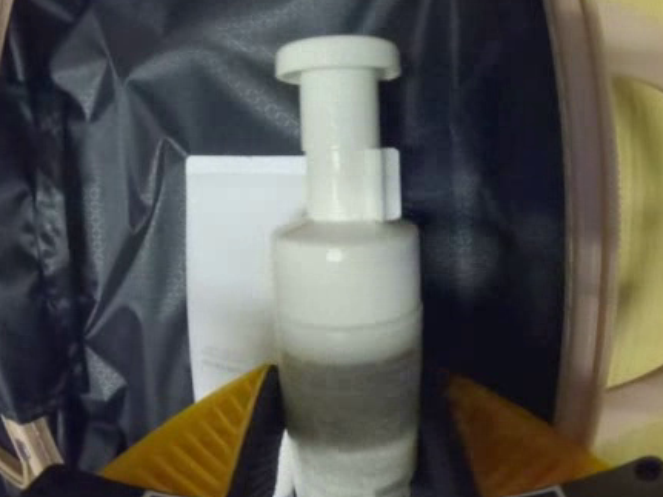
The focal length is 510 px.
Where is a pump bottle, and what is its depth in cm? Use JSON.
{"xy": [345, 286], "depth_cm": 11.0}
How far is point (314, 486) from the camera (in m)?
0.124
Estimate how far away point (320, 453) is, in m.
0.118
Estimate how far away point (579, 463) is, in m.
0.080
